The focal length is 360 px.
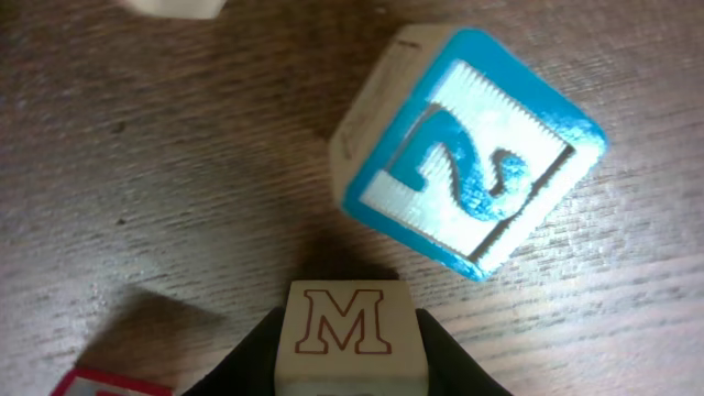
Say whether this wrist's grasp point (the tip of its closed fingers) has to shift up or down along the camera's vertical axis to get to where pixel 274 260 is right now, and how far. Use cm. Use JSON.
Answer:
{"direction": "up", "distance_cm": 1.9}

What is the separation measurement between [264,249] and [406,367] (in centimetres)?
4.3

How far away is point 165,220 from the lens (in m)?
0.084

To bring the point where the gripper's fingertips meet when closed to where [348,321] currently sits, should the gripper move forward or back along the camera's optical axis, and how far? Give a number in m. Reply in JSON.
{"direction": "back", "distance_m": 0.017}

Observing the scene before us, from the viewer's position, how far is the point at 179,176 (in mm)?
79

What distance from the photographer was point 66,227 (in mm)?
82

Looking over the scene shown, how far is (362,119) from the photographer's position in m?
0.061

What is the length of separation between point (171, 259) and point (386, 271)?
5.5 centimetres

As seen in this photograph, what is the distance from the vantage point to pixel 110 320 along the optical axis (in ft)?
0.311

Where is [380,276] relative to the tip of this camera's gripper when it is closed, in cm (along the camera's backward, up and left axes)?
(0.0, 1.4, -0.9)

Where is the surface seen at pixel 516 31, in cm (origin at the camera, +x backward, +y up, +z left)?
(-7.2, 3.3, -3.4)

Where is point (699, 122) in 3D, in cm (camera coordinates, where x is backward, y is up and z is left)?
(-8.3, 1.7, -8.2)

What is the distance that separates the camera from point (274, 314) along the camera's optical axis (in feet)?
0.281

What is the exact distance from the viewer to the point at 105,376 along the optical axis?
10.2cm

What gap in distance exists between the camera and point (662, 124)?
3.26 inches

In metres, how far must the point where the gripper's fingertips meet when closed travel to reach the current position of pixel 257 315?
0.025

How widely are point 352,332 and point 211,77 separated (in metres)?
0.060

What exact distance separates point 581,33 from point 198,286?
106mm

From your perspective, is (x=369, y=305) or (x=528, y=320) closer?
(x=369, y=305)

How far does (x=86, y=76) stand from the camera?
6.9cm

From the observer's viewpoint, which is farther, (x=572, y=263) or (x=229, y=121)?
(x=572, y=263)

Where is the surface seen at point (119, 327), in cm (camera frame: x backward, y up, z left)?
(-9.6, -3.5, 6.2)

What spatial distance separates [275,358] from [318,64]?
0.060m

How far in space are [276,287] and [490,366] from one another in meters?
0.074
